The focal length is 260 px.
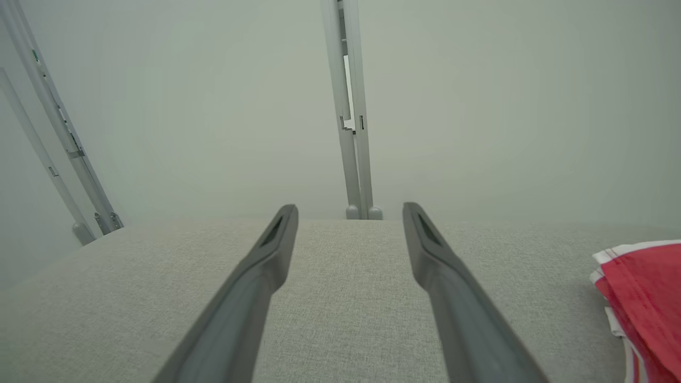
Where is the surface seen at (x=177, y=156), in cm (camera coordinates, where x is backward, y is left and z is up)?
(-86.9, 54.6, 10.9)

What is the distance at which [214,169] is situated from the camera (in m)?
0.854

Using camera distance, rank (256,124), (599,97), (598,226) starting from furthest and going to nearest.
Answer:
(256,124) > (599,97) > (598,226)

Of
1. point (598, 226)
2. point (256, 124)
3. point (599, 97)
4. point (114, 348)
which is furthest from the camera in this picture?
point (256, 124)

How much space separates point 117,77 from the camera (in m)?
0.803

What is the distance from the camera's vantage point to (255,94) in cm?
72.3

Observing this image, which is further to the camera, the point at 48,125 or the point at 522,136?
the point at 48,125

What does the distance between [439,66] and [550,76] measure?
0.744 ft

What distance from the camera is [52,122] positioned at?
0.866 metres

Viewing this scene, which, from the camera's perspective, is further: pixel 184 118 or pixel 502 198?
pixel 184 118

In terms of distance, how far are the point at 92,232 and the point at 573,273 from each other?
4.668 feet

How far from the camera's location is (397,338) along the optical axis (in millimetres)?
234

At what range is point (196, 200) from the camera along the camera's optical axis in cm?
92.5

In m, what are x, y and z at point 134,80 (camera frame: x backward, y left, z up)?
(-0.790, 0.638, 0.336)

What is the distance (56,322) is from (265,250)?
16.89 inches

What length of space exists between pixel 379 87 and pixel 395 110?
0.068 metres

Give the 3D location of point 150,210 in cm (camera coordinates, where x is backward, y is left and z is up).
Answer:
(-100.1, 73.7, -8.4)

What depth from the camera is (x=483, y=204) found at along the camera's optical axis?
679 mm

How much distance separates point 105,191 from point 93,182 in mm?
56

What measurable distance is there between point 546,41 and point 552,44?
1.5 centimetres

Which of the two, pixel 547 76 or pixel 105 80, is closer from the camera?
pixel 547 76

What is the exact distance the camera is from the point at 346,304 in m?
0.277

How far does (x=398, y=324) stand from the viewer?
0.810 ft
